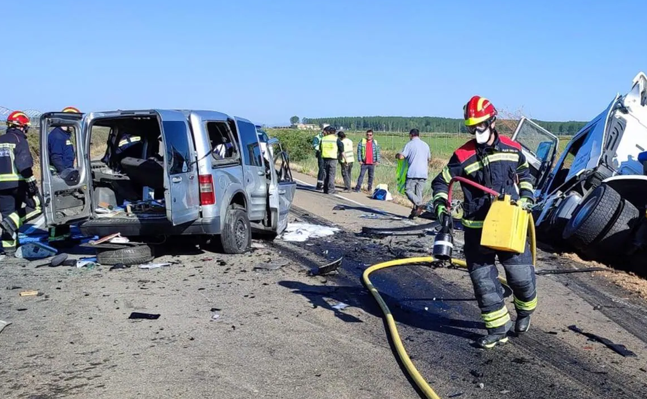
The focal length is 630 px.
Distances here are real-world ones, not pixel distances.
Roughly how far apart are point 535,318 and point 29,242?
22.0 ft

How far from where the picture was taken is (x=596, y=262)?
841 cm

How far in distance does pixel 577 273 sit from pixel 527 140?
4728 millimetres

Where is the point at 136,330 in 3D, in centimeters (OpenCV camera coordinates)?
(-158, 110, 534)

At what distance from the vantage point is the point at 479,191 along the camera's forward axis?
194 inches

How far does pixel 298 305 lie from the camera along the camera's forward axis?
20.1ft

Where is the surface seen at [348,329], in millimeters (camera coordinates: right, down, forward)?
(209, 1097, 5355)

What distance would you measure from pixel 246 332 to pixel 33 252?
14.9 ft

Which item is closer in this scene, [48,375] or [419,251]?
[48,375]

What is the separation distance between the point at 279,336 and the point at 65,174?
175 inches

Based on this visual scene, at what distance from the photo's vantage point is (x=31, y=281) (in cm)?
714

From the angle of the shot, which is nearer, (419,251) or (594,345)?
(594,345)

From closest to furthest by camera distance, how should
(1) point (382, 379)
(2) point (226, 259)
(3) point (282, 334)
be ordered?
(1) point (382, 379) < (3) point (282, 334) < (2) point (226, 259)

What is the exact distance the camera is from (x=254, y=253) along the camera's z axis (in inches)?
342

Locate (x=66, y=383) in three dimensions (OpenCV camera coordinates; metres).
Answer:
(-1.68, 1.20, 4.15)

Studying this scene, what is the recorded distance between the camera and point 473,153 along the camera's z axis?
197 inches

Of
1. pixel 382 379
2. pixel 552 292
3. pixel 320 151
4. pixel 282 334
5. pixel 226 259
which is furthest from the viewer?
pixel 320 151

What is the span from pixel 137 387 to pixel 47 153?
463cm

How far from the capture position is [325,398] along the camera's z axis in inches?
156

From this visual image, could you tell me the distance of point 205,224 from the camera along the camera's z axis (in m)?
7.76

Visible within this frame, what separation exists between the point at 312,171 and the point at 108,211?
19634 millimetres

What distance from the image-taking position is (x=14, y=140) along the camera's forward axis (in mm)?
8718

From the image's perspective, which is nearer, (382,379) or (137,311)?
(382,379)
